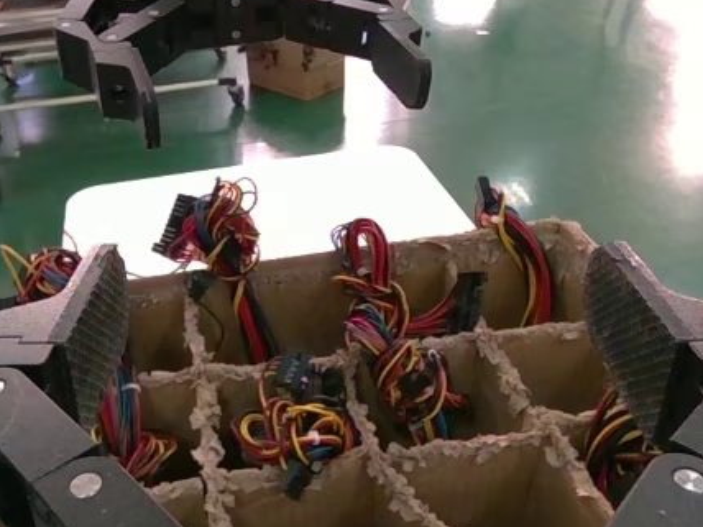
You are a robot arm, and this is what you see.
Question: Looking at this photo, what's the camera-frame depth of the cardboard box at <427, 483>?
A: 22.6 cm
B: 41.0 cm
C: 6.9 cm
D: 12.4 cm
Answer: B

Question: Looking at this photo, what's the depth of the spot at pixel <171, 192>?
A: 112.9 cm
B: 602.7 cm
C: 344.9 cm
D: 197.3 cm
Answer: A

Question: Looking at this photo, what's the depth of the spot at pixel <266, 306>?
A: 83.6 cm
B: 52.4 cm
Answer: B

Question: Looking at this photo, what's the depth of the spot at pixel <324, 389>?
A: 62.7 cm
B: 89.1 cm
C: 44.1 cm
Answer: C

